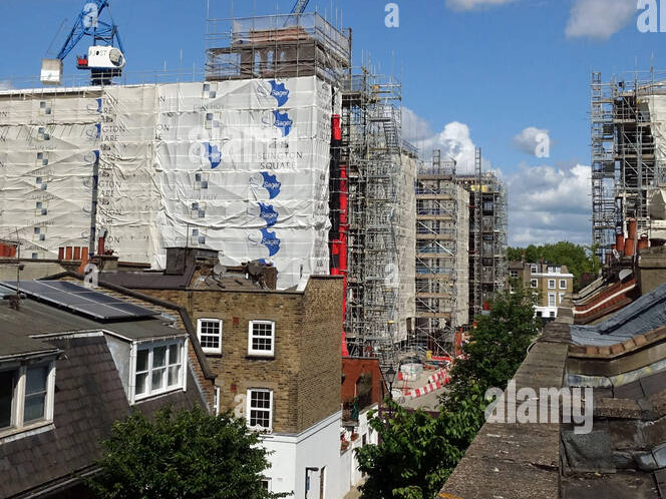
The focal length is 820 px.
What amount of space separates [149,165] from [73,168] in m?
5.39

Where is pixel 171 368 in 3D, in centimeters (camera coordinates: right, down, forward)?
(-384, 280, 1920)

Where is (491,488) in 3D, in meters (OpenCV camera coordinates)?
(0.94, 1.43, 5.15)

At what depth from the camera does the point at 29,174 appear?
157 ft

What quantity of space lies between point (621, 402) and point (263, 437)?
1942 centimetres

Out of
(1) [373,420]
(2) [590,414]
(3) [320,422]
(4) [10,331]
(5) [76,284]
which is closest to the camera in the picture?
(2) [590,414]

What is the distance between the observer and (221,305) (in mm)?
26803

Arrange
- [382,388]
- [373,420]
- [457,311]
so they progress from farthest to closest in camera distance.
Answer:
1. [457,311]
2. [382,388]
3. [373,420]

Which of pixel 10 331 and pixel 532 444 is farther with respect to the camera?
pixel 10 331

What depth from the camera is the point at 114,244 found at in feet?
152

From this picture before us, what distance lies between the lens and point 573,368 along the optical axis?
10.8 meters

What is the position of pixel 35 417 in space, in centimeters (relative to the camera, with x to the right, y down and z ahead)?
(-484, 273, 1303)

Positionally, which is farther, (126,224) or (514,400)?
(126,224)

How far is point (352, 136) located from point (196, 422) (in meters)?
37.5

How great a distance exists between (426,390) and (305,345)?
2787 centimetres

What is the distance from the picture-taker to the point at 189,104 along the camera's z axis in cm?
4517

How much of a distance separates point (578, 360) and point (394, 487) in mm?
5623

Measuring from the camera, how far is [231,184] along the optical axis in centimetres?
4423

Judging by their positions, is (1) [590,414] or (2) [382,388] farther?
(2) [382,388]

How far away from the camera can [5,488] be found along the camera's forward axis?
1124 cm

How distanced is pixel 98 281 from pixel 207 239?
718 inches

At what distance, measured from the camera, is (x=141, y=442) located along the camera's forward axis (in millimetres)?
14216

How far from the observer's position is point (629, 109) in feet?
185
